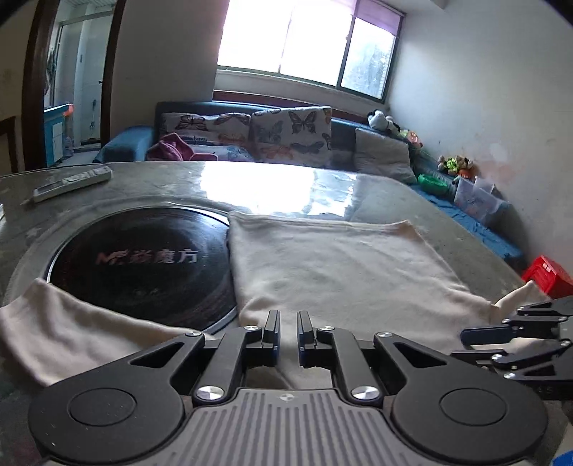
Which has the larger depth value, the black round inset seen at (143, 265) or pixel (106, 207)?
pixel (106, 207)
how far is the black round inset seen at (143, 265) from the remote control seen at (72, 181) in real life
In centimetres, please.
around 27.8 centimetres
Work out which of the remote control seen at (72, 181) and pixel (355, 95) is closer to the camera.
the remote control seen at (72, 181)
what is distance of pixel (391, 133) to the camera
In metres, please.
around 2.135 metres
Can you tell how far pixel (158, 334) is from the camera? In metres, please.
around 0.172 metres
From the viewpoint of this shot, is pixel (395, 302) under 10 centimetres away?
nope
